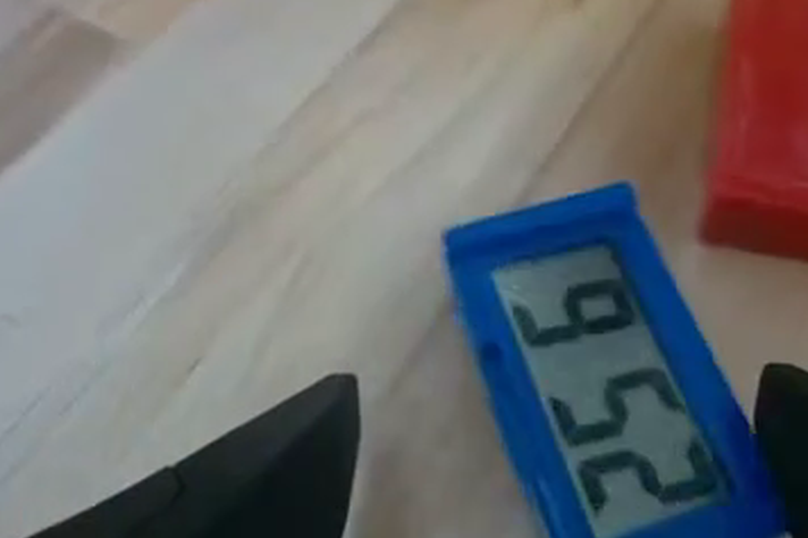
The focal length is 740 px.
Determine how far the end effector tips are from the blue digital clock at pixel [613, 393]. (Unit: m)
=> 0.007 m
